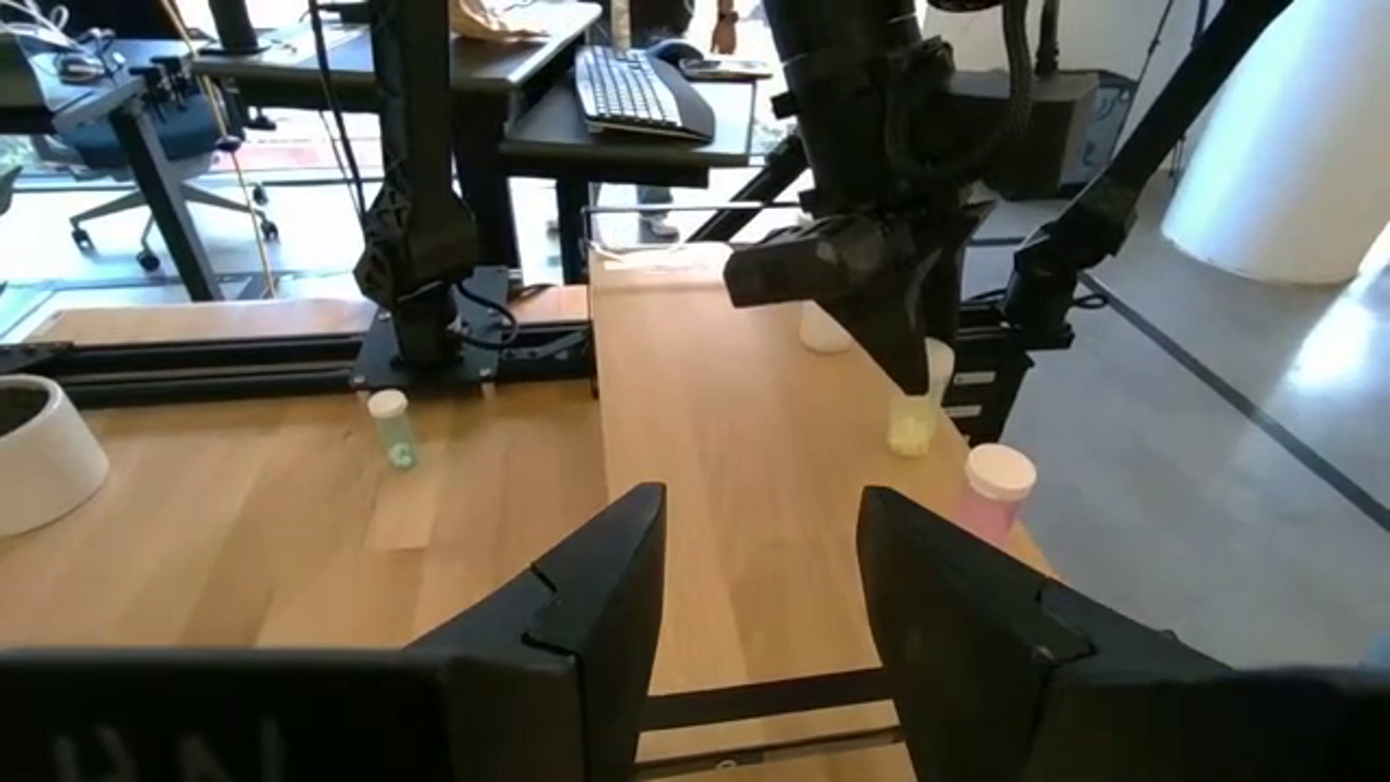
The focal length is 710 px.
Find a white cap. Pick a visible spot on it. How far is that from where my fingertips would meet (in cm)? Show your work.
Where the fingertips would meet: at (766, 521), depth ≈ 11.0 cm
White cap: at (1002, 474), depth ≈ 27.9 cm
Ahead = object depth - fingertip depth = 27.9 - 11.0 = 16.9 cm
Right of the fingertips ≈ 11.0 cm
Down from the fingertips ≈ 1.1 cm
Straight-line distance = sqrt(ahead^2 + right^2 + down^2) = sqrt(16.9^2 + 11.0^2 + 1.1^2) = 20.2 cm
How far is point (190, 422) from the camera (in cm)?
59.9
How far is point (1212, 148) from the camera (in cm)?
280.5
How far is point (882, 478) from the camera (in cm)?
36.3
